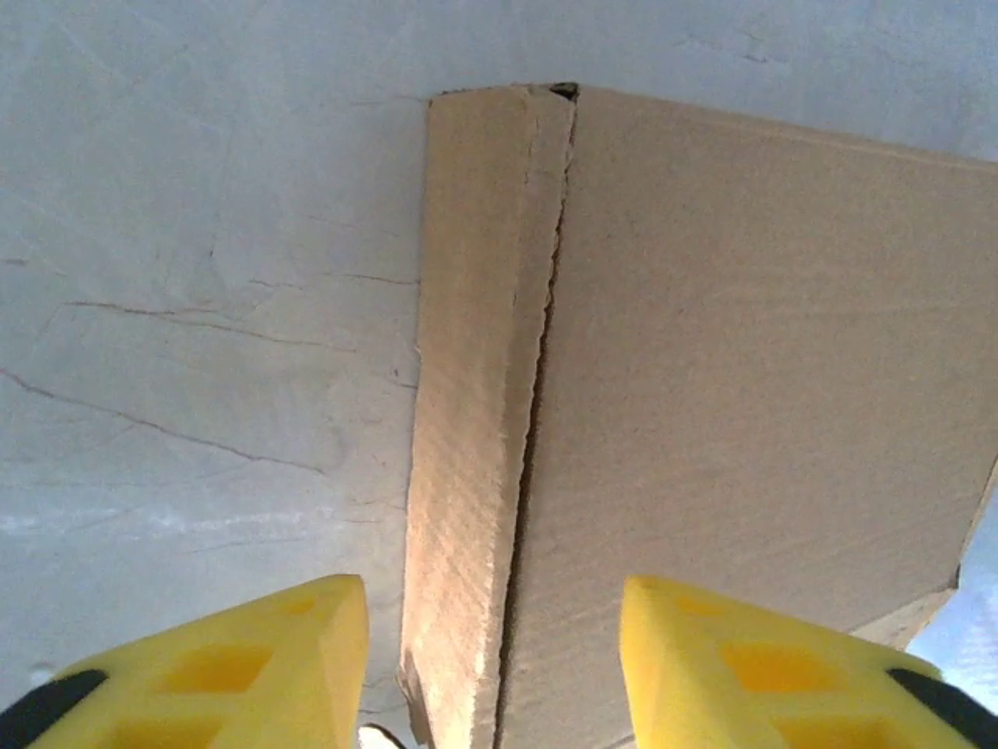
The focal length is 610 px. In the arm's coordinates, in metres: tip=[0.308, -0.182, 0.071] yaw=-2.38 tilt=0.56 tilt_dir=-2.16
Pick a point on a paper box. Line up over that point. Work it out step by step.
Paper box: pixel (749, 392)
Going straight down, the gripper lands at: (369, 469)
Gap right in the image ≈ 0.066 m
Gap up in the image ≈ 0.019 m
Image right, in the arm's axes = (cos(yaw), sin(yaw)) = (cos(-2.38), sin(-2.38)) = (-0.724, -0.690)
Image up, in the arm's axes = (-sin(yaw), cos(yaw)) = (0.690, -0.724)
Move = gap right · image right + gap up · image up = 0.066 · (-0.724, -0.690) + 0.019 · (0.690, -0.724) = (-0.035, -0.059) m
New position = tip + move = (0.308, -0.182) + (-0.035, -0.059) = (0.273, -0.241) m
Distance to move = √((-0.035)² + (-0.059)²) = 0.069 m
Lined up before moving (within 0.02 m)? 0.069 ≥ 0.02, so no
